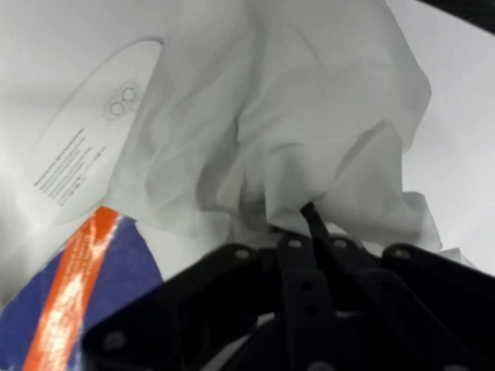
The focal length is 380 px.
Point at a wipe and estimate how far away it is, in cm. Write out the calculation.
Position in the image: (287, 95)
Edge pixels: (132, 125), (417, 125)
Span in pixels = 417 - 132 = 285 px
Actual span ≈ 11.6 cm
Distance from the camera = focal length * actual span / span in pixels = 380 * 11.6 / 285 = 15.5 cm
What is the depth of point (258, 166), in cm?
15.4
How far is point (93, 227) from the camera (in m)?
0.224
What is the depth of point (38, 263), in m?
0.275
